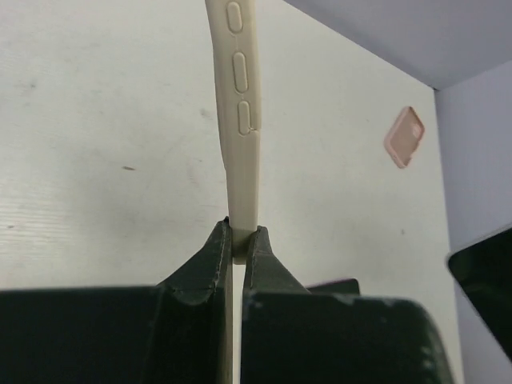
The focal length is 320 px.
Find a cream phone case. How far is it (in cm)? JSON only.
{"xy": [230, 16], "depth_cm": 7.6}
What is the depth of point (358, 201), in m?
0.566
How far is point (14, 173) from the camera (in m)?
0.301
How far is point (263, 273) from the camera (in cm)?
8.8
